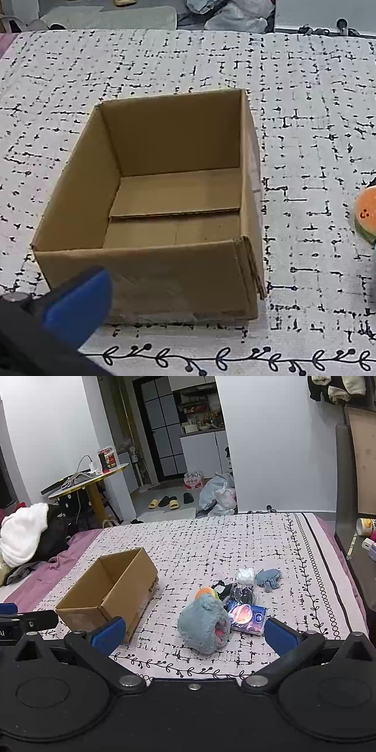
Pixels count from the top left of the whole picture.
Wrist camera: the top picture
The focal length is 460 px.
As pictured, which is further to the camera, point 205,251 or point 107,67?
point 107,67

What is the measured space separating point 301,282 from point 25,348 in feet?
1.100

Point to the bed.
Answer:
(330, 94)

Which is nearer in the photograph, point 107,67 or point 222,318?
point 222,318

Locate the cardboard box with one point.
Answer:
(169, 206)

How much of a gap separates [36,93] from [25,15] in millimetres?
1477

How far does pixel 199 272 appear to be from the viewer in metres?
0.299

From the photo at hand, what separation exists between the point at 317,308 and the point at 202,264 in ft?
0.428

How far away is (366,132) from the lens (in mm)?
556

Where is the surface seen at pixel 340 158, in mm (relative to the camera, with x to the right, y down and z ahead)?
(180, -34, 524)

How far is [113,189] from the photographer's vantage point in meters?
0.478

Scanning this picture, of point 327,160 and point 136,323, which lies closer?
point 136,323

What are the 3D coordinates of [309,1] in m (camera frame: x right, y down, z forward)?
(0.446, -0.706, 1.597)

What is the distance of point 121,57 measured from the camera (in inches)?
29.39

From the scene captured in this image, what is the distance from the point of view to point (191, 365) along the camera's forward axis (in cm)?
34.1

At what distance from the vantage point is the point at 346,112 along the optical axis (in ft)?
1.932

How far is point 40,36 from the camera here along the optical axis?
833 millimetres

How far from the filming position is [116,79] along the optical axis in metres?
0.691
